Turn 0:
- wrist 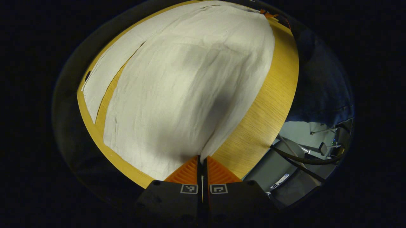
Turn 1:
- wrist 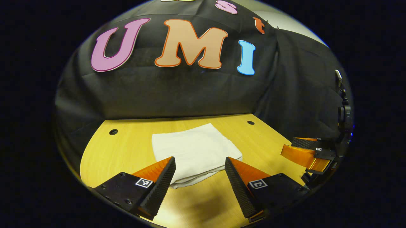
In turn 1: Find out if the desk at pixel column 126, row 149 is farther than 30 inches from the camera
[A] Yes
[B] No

[B] No

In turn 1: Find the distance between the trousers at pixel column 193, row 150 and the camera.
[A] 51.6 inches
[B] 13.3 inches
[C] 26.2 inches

[B] 13.3 inches

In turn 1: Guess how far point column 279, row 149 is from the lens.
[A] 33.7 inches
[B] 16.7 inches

[B] 16.7 inches

